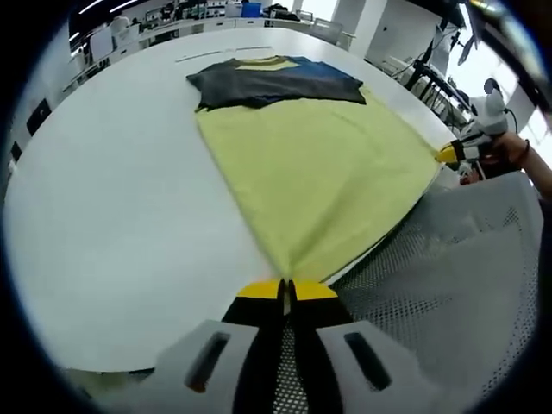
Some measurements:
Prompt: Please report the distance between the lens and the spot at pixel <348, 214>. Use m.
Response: 0.158 metres

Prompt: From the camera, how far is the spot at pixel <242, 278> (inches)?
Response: 4.9 inches

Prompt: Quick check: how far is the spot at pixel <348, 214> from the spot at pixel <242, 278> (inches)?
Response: 4.1 inches

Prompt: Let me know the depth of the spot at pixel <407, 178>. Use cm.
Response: 19.9 centimetres

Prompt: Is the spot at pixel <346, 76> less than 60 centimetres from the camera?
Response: yes

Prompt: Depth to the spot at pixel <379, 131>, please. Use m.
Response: 0.237 metres

